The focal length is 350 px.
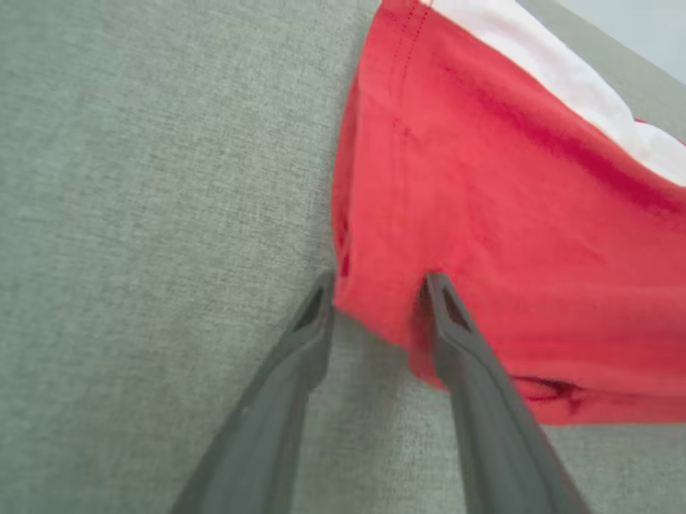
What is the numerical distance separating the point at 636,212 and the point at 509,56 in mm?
99

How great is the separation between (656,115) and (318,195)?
0.991 feet

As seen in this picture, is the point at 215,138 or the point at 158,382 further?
the point at 215,138

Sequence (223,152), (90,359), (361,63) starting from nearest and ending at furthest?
(90,359) → (223,152) → (361,63)

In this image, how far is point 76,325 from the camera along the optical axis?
0.087 m

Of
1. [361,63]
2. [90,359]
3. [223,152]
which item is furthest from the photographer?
[361,63]

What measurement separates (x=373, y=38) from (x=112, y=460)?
160 mm

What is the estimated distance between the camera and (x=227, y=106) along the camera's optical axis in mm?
114

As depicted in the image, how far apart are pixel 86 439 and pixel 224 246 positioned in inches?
2.11

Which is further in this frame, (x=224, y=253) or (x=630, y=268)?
(x=630, y=268)

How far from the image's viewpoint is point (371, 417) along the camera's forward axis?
9.9 cm

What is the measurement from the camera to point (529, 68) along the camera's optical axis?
0.145m

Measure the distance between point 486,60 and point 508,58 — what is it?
0.011 metres

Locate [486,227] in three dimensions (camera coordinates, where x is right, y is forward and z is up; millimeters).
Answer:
(52, 123, 11)

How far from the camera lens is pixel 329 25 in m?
0.141

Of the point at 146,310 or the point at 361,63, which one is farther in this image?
the point at 361,63

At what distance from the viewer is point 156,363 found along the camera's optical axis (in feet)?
0.293

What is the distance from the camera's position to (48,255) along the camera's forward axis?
8.9 cm

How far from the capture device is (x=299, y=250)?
0.344ft

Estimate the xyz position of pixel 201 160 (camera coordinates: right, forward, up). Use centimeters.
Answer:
(-4.1, 10.5, 2.8)

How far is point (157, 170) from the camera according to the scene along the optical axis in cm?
10.1

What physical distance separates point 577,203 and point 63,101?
0.189 m

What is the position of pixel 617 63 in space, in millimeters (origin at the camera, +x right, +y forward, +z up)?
(224, 257, 159)
